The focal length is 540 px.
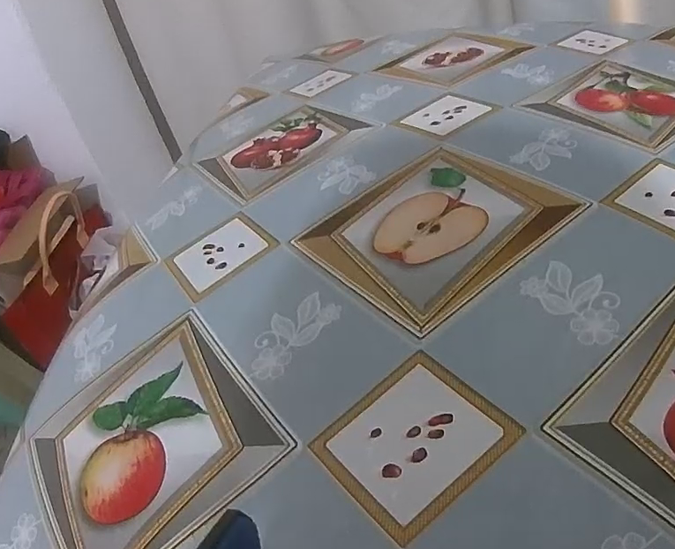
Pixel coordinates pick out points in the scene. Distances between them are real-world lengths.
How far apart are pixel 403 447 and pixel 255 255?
7.03 inches

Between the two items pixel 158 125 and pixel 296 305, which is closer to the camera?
pixel 296 305

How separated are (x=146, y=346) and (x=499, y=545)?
0.234 m

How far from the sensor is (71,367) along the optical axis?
1.076ft

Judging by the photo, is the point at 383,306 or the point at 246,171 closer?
the point at 383,306

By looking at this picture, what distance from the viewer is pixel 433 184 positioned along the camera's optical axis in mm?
342

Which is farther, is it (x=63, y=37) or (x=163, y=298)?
(x=63, y=37)

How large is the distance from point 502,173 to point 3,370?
1.153 metres

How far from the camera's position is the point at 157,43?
3.954 feet

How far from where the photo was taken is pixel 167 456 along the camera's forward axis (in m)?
0.246

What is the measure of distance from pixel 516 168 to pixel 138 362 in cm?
25.8

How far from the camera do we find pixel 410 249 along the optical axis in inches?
11.81

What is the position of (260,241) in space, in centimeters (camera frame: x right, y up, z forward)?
(-5.1, 2.2, 35.7)

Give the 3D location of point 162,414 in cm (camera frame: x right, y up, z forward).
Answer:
(-9.3, -6.8, 26.8)

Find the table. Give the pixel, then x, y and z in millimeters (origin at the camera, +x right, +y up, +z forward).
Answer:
(473, 474), at (49, -74, 187)

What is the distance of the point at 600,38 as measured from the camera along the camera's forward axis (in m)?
0.476

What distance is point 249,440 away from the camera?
0.778 ft

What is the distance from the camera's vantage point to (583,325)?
0.728 feet
